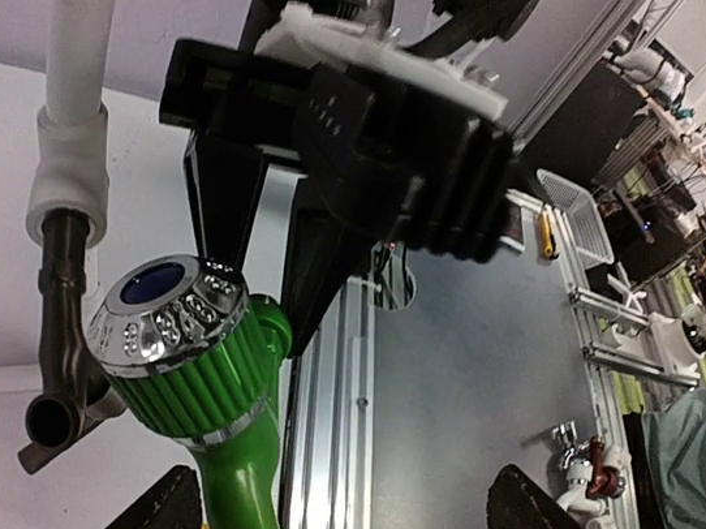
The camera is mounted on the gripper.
### Note to self: check how much farther the spot at pixel (77, 404) is from the camera than the spot at pixel (263, 528). Use cm. Just the number.
2.8

### Compare the depth of the spot at pixel (672, 133) and the spot at pixel (539, 478); which is closer to the camera?
spot at pixel (539, 478)

### How much distance separates the camera from the spot at pixel (623, 127), in cm? Just the number.
137.2

